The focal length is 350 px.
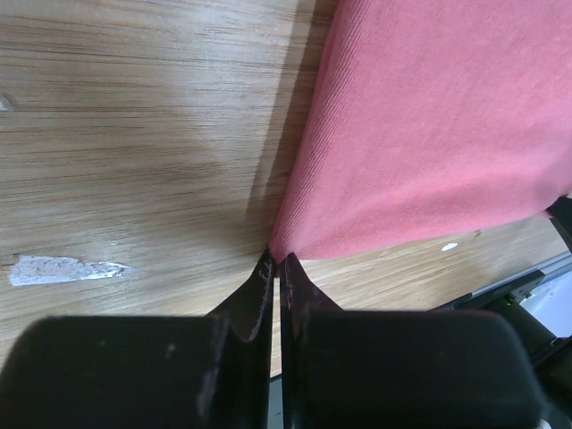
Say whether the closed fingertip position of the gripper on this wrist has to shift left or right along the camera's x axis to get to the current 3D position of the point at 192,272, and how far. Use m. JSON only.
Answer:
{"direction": "left", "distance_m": 0.033}

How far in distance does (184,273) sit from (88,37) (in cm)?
8.4

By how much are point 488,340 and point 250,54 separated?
8.5cm

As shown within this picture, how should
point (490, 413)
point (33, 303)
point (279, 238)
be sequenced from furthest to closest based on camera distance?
point (279, 238), point (33, 303), point (490, 413)

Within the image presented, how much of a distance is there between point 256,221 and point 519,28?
4.68 inches

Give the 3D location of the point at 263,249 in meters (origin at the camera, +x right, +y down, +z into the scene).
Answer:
(-0.010, 0.014, 0.147)

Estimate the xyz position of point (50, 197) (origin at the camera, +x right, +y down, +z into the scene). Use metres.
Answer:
(-0.061, -0.005, 0.089)

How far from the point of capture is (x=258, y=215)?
0.13 m

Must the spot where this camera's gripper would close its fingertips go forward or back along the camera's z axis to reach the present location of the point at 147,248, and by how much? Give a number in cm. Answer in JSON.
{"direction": "back", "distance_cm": 3.3}

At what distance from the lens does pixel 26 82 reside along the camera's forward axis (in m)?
0.07

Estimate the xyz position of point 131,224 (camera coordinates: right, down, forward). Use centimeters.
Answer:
(-4.7, 0.3, 10.7)

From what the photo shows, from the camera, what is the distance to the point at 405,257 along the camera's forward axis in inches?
8.76

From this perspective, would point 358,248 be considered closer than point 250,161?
No

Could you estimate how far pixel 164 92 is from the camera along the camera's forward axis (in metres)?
0.09

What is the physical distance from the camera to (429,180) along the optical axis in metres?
0.16

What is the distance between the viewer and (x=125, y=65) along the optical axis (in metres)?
0.08

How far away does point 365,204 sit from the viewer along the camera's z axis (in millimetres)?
151

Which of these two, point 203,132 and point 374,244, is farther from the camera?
point 374,244

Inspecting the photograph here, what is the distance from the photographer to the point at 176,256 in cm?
12.5

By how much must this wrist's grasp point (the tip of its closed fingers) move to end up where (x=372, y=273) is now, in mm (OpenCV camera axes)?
(55, 17, 64)

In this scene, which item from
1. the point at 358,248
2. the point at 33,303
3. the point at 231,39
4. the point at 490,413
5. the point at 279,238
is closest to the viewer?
the point at 490,413

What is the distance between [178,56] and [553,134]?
0.20 meters

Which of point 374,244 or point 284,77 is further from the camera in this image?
point 374,244

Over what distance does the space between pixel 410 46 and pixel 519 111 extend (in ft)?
0.28

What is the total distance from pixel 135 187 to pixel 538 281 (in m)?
0.51

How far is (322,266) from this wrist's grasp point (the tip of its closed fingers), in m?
0.04

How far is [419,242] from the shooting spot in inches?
8.57
